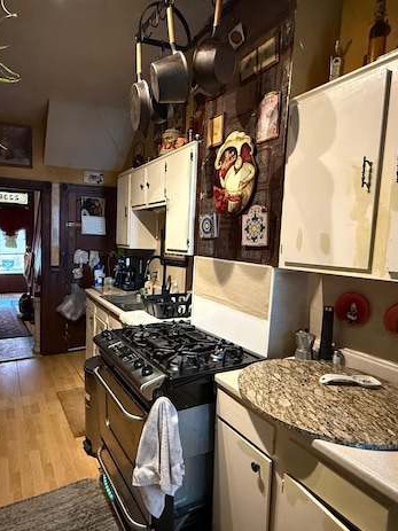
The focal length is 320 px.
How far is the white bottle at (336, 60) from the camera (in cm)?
135.4
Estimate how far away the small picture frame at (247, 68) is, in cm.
170.0
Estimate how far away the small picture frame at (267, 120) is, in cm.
155.9
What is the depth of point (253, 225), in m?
1.652
